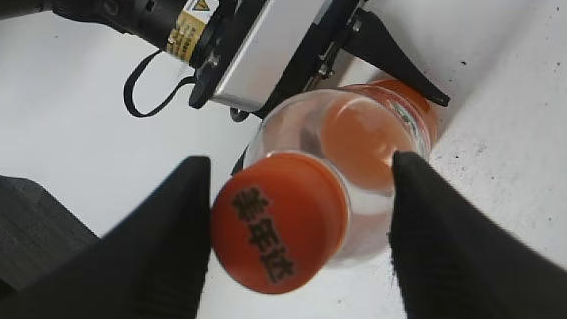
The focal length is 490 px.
| the cap distance to camera (inches) | 4.1 |
| true width of the cap (inches) | 1.3 |
